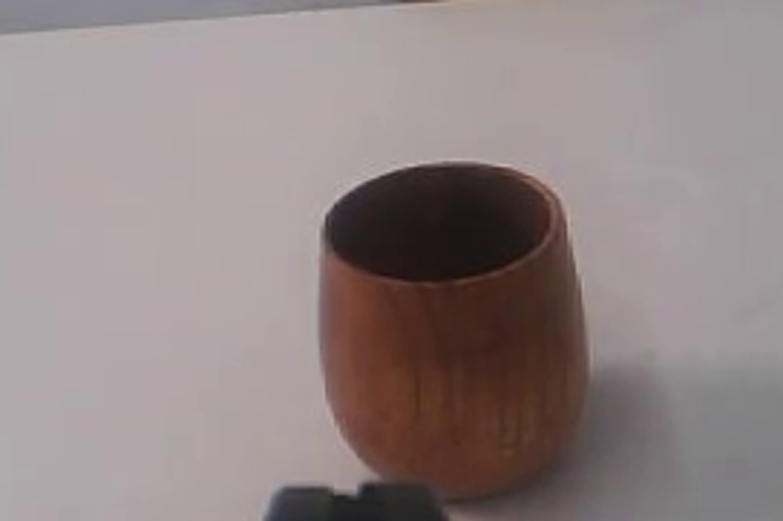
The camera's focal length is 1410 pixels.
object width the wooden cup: 2.8 in
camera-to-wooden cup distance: 14.1 in
